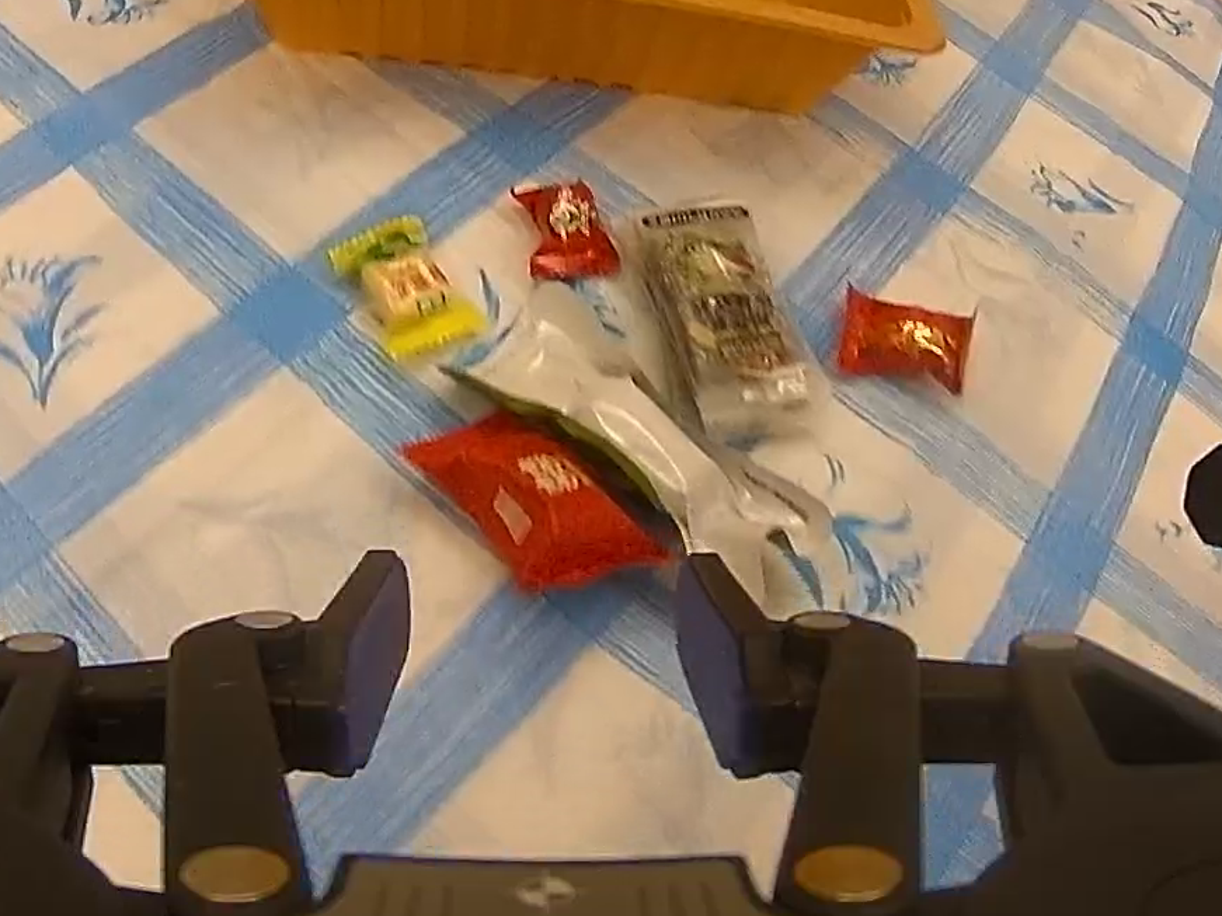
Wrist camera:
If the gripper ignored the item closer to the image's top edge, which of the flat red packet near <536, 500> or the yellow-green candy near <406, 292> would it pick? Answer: the flat red packet
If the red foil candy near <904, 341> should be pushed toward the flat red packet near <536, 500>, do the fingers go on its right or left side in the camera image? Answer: right
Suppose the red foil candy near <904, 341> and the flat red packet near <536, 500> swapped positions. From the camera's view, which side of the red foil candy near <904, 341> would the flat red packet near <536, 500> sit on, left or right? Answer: right
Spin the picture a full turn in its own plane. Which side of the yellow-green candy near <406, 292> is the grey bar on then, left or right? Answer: right
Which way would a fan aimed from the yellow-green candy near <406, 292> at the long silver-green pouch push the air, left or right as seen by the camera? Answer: right
